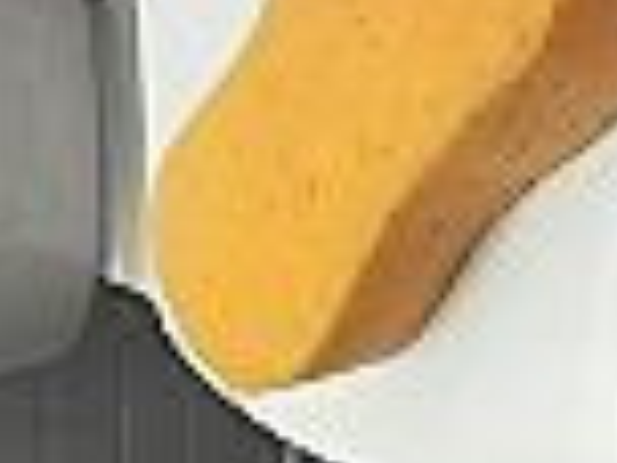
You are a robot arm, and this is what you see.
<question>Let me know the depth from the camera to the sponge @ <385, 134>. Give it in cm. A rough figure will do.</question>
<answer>22 cm</answer>
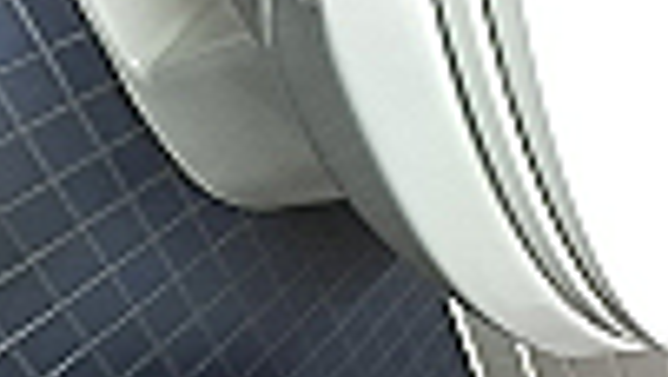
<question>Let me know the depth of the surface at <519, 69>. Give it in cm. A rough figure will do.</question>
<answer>24 cm</answer>
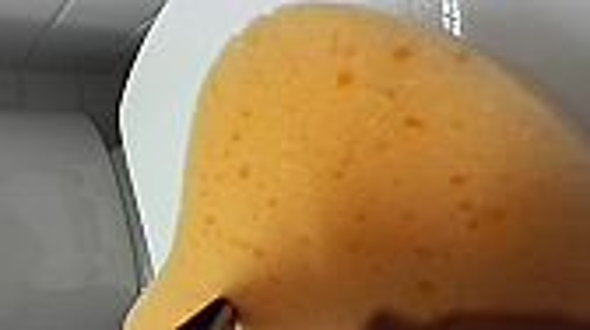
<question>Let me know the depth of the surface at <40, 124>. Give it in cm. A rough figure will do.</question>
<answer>37 cm</answer>
